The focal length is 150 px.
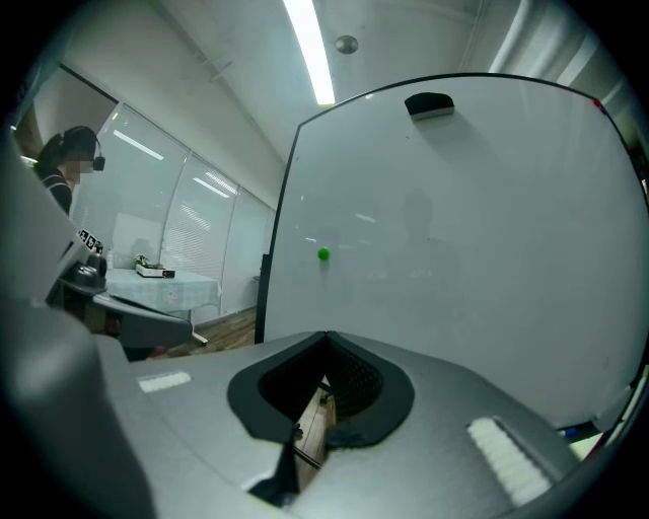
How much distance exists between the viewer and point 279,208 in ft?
1.679

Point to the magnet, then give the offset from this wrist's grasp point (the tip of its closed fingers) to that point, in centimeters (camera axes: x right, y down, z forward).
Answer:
[322,254], offset (-0.1, -5.8, 26.3)

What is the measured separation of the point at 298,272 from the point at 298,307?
97mm

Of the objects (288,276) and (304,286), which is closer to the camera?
(304,286)

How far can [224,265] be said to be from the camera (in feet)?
7.552

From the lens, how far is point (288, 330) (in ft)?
1.351

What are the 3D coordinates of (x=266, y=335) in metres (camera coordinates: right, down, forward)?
(-0.205, 0.268, 0.471)

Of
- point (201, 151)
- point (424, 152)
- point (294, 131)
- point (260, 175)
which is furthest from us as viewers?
point (260, 175)

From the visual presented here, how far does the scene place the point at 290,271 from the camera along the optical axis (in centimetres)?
43.5

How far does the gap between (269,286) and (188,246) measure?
2.072 metres

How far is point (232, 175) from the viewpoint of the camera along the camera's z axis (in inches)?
86.64

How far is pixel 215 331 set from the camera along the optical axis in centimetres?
176.0

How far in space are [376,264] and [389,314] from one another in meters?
0.101

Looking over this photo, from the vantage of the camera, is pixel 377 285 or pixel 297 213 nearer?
pixel 377 285

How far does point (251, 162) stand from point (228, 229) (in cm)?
139.3

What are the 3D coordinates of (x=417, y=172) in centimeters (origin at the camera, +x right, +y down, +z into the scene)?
(18.6, -17.2, 26.3)

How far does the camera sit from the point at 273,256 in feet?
1.614

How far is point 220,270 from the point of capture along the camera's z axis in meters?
2.236
